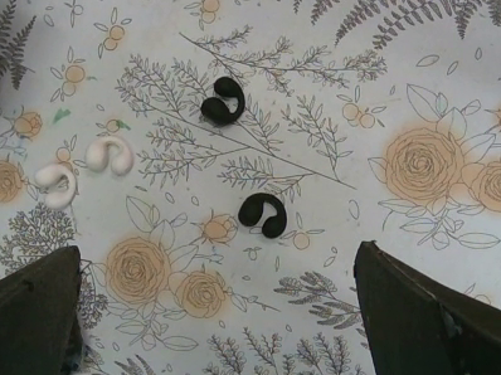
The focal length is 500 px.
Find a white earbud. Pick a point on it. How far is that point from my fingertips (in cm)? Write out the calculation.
Where the fingertips would meet: pixel (217, 258), depth ≈ 14.9 cm
White earbud: pixel (97, 157), depth ≈ 29.4 cm
Forward = object depth − fingertip depth = 29.4 − 14.9 = 14.5 cm
Right of the fingertips ≈ -7.3 cm
Down from the fingertips ≈ -4.1 cm
Straight-line distance = √(forward² + right² + down²) = √(14.5² + (-7.3)² + (-4.1)²) = 16.7 cm
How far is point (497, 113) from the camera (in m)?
0.261
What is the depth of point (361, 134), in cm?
27.4
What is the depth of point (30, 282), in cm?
11.1
